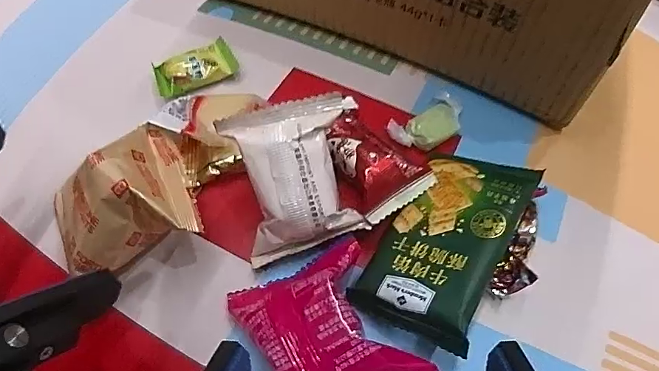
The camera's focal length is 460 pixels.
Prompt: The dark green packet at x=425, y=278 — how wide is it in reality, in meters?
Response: 0.045 m

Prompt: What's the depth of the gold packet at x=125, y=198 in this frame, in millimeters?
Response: 146 mm

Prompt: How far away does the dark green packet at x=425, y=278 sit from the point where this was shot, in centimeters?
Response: 16.3 cm

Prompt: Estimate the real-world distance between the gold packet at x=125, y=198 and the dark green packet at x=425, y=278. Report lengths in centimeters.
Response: 11.2 cm

